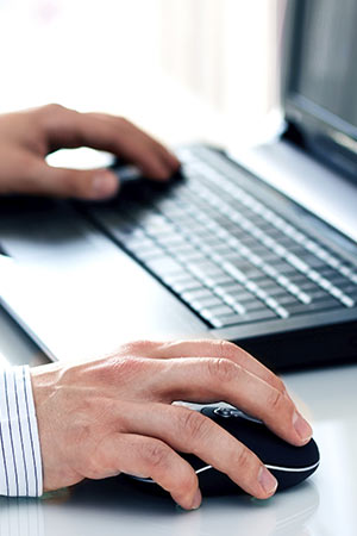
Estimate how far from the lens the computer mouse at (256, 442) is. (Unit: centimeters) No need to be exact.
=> 83 cm.
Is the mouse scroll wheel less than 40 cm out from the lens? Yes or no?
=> No.
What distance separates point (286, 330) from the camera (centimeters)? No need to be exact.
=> 93 cm.
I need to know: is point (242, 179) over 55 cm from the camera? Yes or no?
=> Yes.
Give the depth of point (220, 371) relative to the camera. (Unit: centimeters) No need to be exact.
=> 84 cm.
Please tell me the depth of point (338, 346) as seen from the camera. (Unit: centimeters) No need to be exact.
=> 95 cm.
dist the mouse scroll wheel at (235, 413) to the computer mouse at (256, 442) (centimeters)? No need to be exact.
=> 2 cm.
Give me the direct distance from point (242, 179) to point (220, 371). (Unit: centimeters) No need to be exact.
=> 40 cm.
